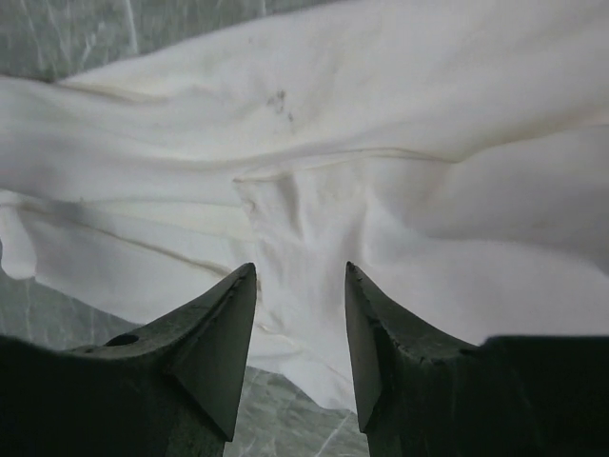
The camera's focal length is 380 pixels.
Query: Given 3.3 inches, is pixel [499, 101] nearer the camera than that?
Result: Nope
Query: What's the depth to pixel [387, 286]?
Result: 9 inches
Query: What's the length of the vector from pixel [461, 347] to pixel [499, 101]?
Result: 5 inches
